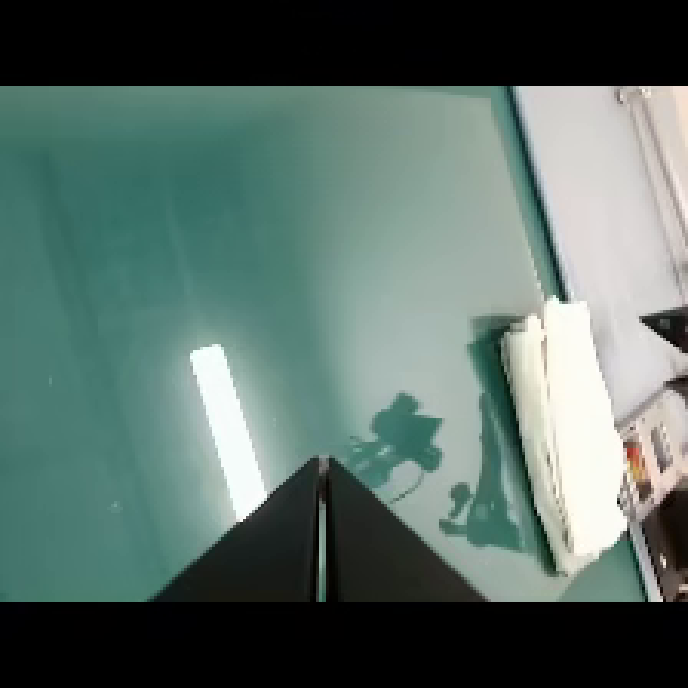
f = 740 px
Distance of the spot at (492, 198) from the lens?
A: 532 millimetres B: 1054 millimetres
-> B
Does the gap between the lens and the spot at (136, 115) exceed 1400 millimetres?
A: Yes B: No
-> B
In the actual world, the spot at (388, 385) is how far from the spot at (655, 179)?
A: 593 millimetres B: 302 millimetres C: 1163 millimetres
-> C
